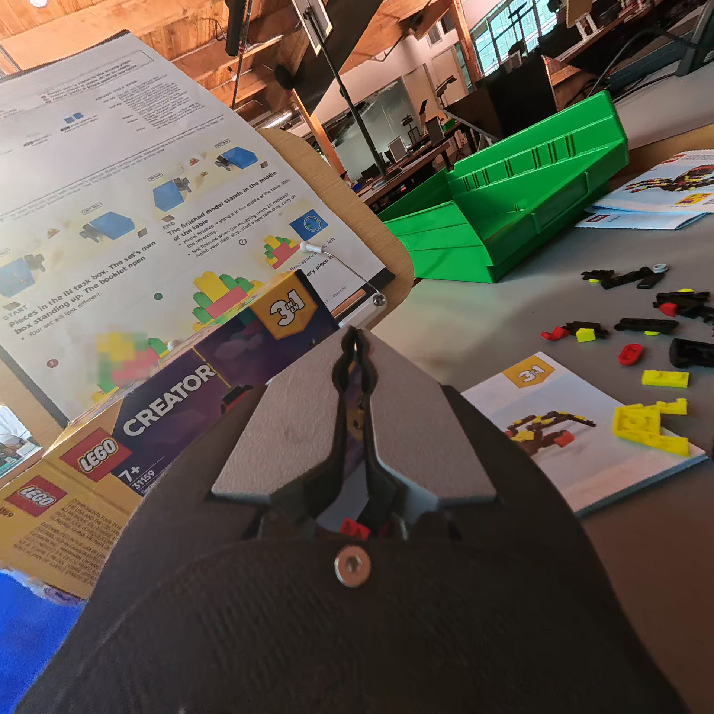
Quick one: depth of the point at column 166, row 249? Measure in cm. 26.2 centimeters.
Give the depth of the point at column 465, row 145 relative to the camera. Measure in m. The camera is 4.984 meters from the point at column 465, row 145.
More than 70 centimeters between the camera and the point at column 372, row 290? no
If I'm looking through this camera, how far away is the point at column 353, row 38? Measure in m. Maybe 4.262 meters.
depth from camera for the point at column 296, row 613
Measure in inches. The camera is 1.8 inches from the point at column 296, row 613.
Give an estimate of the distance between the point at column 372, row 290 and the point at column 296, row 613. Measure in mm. ~268 millimeters
